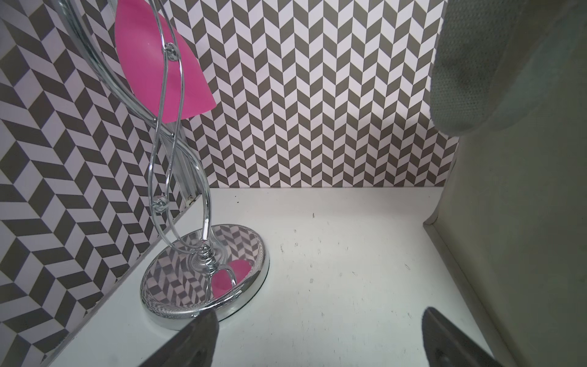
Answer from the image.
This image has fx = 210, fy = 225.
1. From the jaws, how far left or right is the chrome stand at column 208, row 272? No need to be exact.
13 centimetres to the left
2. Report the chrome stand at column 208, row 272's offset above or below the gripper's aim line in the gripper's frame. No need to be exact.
13 centimetres down
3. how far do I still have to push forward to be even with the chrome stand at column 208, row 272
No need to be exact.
14 centimetres
